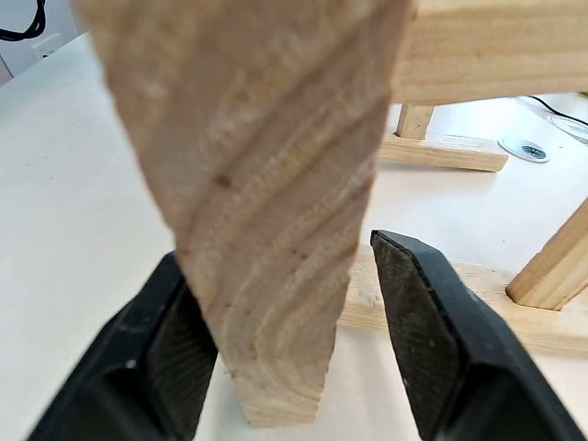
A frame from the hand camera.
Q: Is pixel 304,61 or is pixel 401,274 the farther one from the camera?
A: pixel 401,274
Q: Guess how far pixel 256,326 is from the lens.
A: 6.5 cm
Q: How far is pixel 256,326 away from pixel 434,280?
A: 4.2 cm
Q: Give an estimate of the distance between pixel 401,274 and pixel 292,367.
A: 4.0 cm
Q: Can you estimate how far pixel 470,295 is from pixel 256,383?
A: 6.2 cm
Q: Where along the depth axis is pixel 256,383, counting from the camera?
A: 8.1 cm
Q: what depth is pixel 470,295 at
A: 6.1 cm
